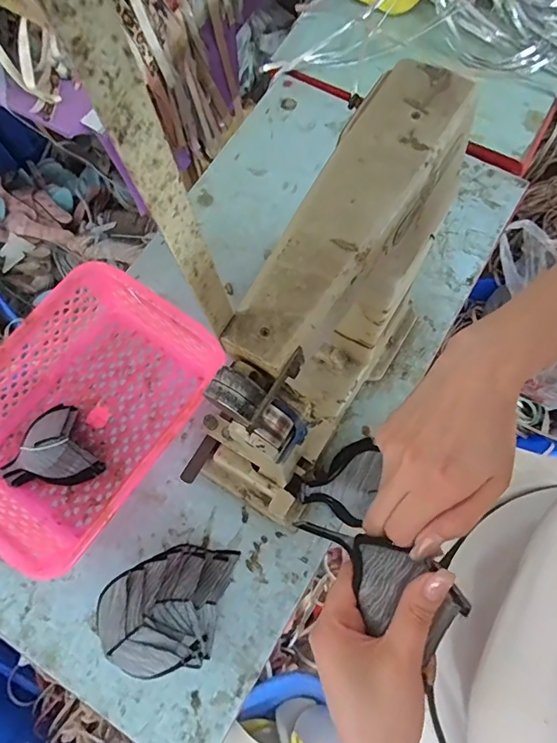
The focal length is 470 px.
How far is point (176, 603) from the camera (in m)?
0.506
